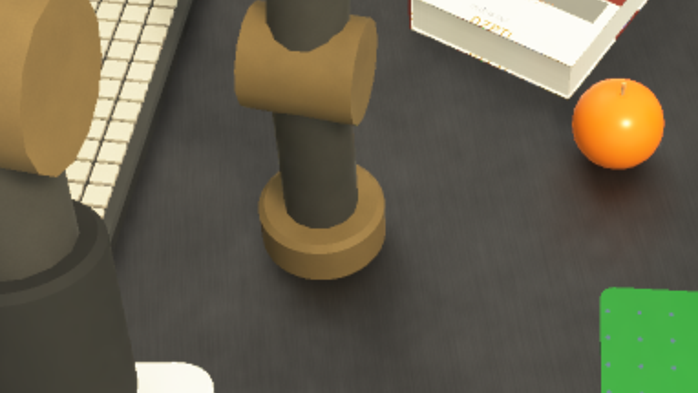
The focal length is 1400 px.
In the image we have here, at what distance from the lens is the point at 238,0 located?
1.07 metres

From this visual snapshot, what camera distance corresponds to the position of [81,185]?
938mm

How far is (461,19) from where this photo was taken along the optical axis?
1.01 metres

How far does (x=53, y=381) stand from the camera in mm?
503
